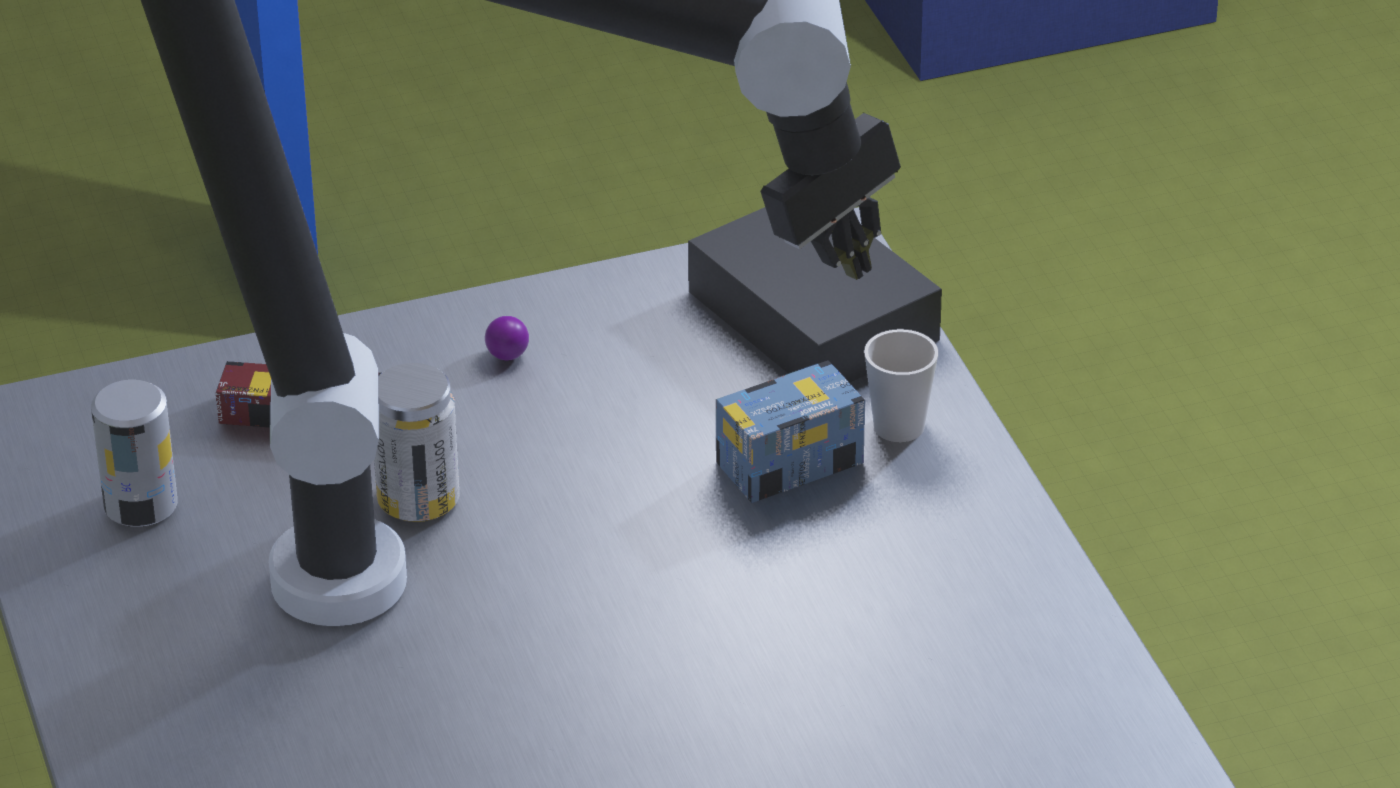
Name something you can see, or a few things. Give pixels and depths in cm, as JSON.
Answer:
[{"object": "box", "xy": [790, 431], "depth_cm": 358.0}, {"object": "jar", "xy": [416, 443], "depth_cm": 352.7}]

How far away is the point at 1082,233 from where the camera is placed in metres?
5.368

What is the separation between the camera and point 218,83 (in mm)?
3153

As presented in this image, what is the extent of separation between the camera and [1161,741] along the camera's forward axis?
11.028 feet

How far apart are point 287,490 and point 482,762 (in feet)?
1.323

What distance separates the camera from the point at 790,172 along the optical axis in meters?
3.270

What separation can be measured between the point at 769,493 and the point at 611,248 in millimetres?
1770

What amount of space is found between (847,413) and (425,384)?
0.380 meters

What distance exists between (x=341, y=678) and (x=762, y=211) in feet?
2.288

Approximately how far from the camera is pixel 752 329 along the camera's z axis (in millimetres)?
3779

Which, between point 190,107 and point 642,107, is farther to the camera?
point 642,107

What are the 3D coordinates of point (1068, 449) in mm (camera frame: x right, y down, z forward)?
(459, 69, 5011)

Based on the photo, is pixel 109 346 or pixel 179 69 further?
pixel 109 346

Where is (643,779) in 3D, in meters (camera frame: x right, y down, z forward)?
(-0.047, 0.319, 3.330)

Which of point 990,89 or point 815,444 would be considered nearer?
point 815,444

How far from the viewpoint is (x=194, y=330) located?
5214mm

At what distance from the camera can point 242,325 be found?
522.2 cm

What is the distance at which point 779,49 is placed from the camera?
3157 mm
